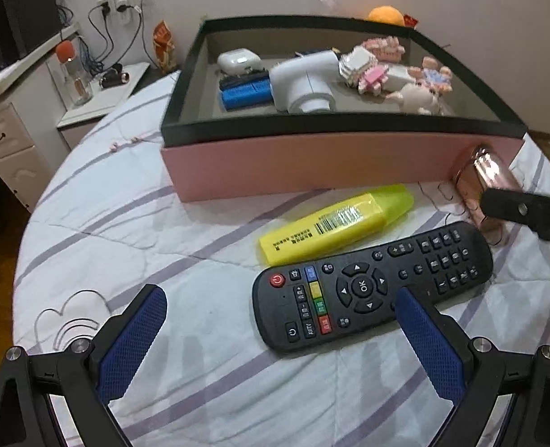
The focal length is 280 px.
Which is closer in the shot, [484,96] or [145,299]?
[145,299]

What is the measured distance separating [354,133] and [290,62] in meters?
0.089

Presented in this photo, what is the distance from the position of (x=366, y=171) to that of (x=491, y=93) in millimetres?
170

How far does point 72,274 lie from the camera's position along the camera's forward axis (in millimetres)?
140

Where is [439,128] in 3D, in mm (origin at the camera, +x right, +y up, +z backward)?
(106, 60, -148)

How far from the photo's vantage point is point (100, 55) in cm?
85.6

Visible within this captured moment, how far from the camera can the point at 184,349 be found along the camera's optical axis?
4.82 inches

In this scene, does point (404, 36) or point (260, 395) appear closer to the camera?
point (260, 395)

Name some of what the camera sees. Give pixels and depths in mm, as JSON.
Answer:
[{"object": "yellow highlighter", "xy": [337, 223], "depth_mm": 153}, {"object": "black remote control", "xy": [370, 286], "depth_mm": 130}, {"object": "white earbud case", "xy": [236, 59], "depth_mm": 254}]

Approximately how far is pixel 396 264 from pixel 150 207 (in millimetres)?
155

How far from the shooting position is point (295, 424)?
103 mm

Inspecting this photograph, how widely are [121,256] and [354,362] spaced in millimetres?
143

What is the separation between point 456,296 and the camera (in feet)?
0.446

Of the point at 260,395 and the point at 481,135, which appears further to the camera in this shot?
the point at 481,135

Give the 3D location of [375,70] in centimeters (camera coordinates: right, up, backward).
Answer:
(9.8, 14.7, -22.7)

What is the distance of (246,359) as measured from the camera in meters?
0.121

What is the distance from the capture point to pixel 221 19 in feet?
0.852

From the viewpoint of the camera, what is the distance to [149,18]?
2.589 feet
